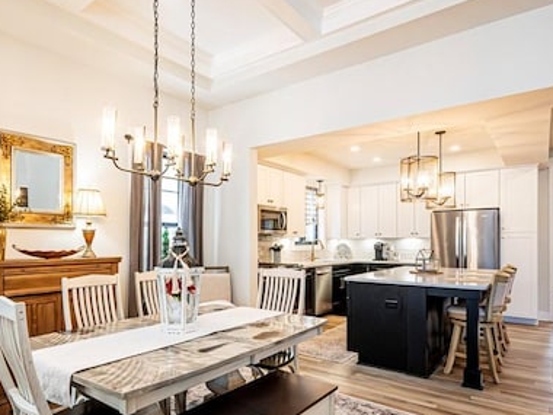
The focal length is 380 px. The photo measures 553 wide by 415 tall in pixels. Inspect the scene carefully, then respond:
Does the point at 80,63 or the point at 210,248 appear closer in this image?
the point at 80,63

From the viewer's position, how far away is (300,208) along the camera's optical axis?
7.24 meters

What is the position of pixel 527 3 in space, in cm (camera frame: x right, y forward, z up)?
(175, 330, 144)

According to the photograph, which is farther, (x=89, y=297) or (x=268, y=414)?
(x=89, y=297)

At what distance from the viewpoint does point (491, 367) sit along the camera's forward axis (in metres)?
3.79

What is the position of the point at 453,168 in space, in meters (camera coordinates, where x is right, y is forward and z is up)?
(3.04, 7.61, 0.64)

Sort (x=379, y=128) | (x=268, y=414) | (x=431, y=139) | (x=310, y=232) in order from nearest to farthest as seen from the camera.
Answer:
1. (x=268, y=414)
2. (x=379, y=128)
3. (x=431, y=139)
4. (x=310, y=232)

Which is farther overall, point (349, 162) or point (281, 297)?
point (349, 162)

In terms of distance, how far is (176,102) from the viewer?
4.62 m

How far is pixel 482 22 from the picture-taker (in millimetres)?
3513

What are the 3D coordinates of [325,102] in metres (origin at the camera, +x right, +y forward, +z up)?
(0.45, 4.27, 1.06)

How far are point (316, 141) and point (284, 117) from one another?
1.53 feet

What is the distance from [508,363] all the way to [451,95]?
2.86 m

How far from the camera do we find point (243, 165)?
4821 millimetres

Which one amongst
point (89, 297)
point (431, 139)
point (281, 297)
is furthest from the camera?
point (431, 139)

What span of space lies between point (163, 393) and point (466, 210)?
680 centimetres

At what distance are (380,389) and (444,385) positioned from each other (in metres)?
0.62

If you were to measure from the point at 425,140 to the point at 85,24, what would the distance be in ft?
17.1

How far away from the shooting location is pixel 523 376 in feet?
13.0

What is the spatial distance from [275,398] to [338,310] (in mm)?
5279

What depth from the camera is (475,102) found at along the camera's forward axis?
3.55 metres

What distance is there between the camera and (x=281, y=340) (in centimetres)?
205

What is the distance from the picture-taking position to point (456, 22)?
11.4 feet
